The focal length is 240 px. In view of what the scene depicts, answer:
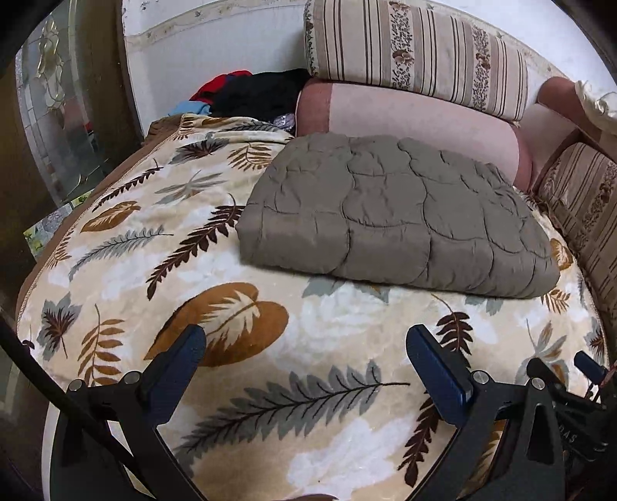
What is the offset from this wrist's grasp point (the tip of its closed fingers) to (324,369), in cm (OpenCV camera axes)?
(1.8, 8.1, 9.4)

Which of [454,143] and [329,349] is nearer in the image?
[329,349]

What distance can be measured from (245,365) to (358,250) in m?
0.172

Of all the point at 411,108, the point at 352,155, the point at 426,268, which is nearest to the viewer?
the point at 426,268

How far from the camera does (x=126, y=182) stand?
48.6cm

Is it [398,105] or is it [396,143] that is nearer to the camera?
[396,143]

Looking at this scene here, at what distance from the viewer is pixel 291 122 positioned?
64.4cm

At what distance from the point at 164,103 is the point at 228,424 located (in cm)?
128.5

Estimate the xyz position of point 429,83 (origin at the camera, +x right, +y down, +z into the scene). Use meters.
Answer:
(0.355, -0.503, 0.479)

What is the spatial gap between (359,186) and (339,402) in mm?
249

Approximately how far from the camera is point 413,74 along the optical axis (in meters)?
0.472

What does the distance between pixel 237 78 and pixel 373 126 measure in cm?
54.2

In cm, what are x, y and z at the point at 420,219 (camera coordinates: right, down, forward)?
(13.1, -4.4, 24.8)

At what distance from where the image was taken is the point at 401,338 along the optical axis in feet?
0.817

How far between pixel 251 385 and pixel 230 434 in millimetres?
59

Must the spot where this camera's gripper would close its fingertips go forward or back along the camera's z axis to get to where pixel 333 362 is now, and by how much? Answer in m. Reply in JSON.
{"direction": "forward", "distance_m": 0.100}

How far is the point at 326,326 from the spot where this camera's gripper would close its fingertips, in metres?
0.141

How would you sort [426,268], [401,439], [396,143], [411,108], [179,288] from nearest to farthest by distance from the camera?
[401,439] → [426,268] → [179,288] → [396,143] → [411,108]

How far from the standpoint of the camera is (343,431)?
0.179m

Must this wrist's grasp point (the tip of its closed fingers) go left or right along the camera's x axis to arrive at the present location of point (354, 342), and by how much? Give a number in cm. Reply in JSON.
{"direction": "right", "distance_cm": 5.2}

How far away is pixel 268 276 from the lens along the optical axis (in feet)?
1.016

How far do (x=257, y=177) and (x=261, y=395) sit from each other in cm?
39.7

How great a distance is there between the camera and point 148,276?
0.289 metres

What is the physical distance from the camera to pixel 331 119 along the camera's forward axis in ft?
1.868

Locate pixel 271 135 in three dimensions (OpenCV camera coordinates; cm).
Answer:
(-9.7, -33.5, 59.0)

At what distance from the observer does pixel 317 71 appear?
523mm

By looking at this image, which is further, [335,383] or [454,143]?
[454,143]
